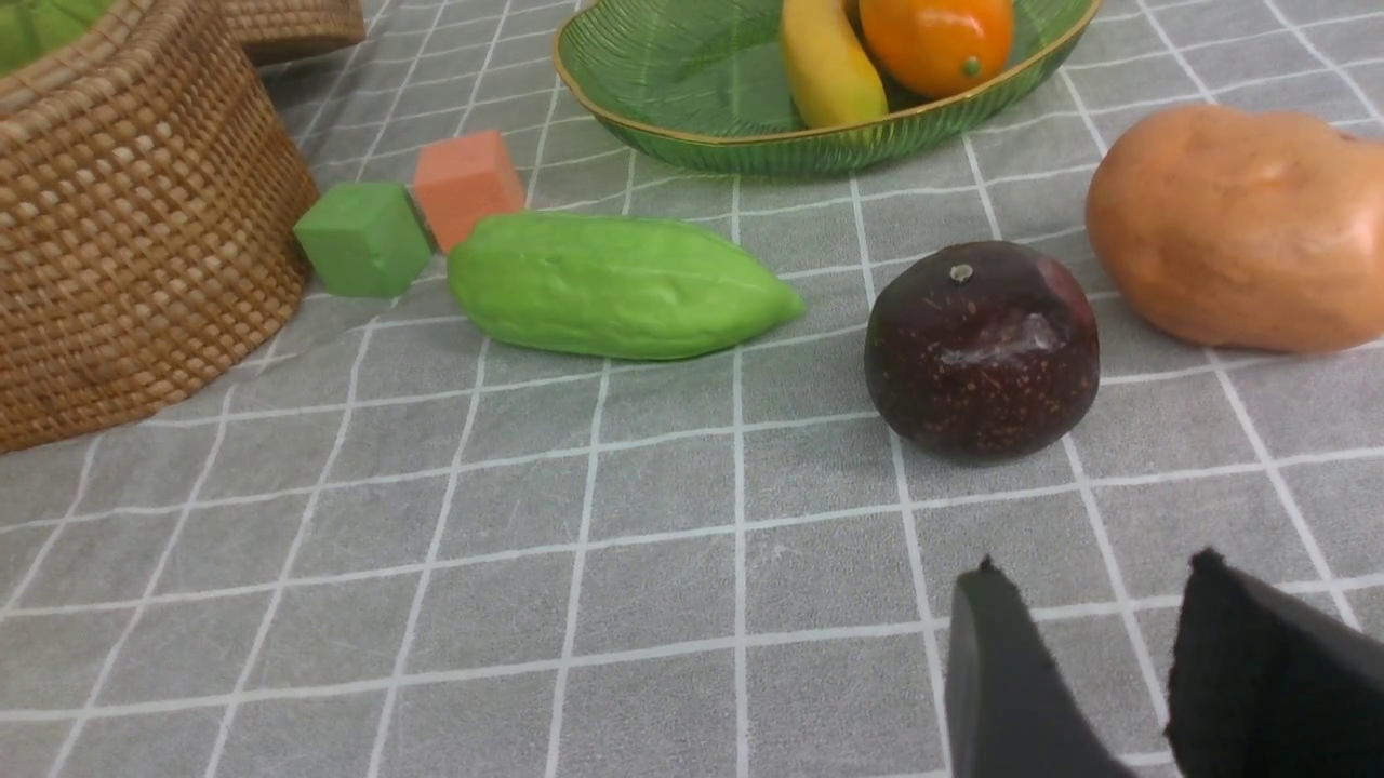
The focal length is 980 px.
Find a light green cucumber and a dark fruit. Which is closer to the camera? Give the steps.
Light green cucumber: pixel (622, 287), depth ≈ 31.6 cm
Dark fruit: pixel (982, 344), depth ≈ 25.4 cm
Depths: 25.4 < 31.6
Closer to the camera: dark fruit
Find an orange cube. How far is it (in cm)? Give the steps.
Position in the image: (468, 187)
Edge pixels: (419, 208), (510, 163)
Span in pixels = √((510 - 419)² + (208 - 163)²) = 102 px
Real span ≈ 4.3 cm
Distance = focal length · real span / span in pixels = 980 · 4.3 / 102 = 41.3 cm
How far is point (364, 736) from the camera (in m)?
0.262
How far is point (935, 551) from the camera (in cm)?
26.3
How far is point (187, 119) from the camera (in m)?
0.364
